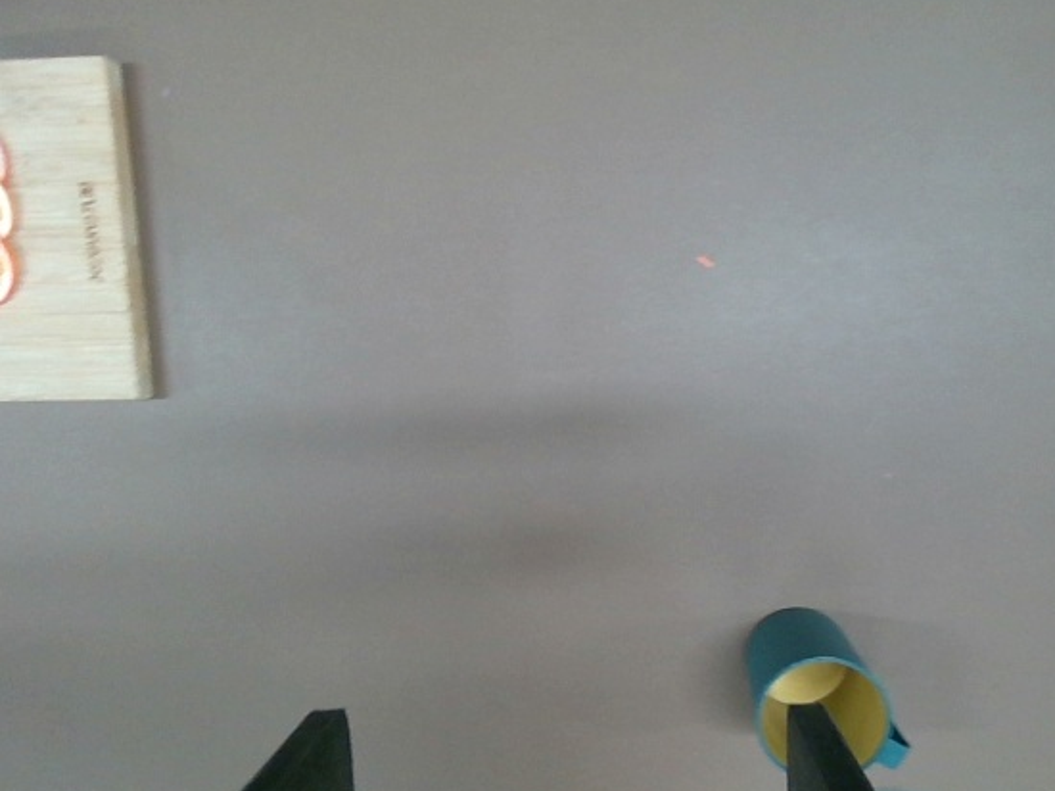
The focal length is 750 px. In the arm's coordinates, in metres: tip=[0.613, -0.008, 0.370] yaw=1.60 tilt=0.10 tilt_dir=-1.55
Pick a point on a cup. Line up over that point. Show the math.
Cup: pixel (814, 680)
Spot straight below the gripper: (651, 473)
Gap right in the image ≈ 0.117 m
Gap up in the image ≈ -0.151 m
Image right, in the arm's axes = (cos(yaw), sin(yaw)) = (cos(1.60), sin(1.60)) = (-0.029, 1.000)
Image up, in the arm's axes = (-sin(yaw), cos(yaw)) = (-1.000, -0.029)
Move = gap right * image right + gap up * image up = 0.117 * (-0.029, 1.000) + (-0.151) * (-1.000, -0.029) = (0.148, 0.121) m
New position = tip + move = (0.613, -0.008) + (0.148, 0.121) = (0.761, 0.113) m
Length of the move = sqrt(0.148^2 + 0.121^2) = 0.191 m
Lined up before moving (within 0.02 m)? 0.191 >= 0.02, so no
